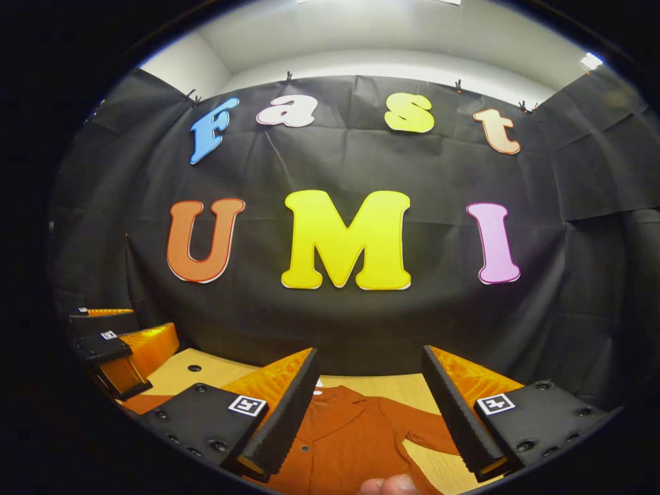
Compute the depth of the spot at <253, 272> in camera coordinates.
61.4 centimetres
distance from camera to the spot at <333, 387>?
52.2 centimetres
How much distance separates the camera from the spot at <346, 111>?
68.5 centimetres
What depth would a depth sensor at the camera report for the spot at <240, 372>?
57.3 centimetres
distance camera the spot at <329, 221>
60.4 centimetres
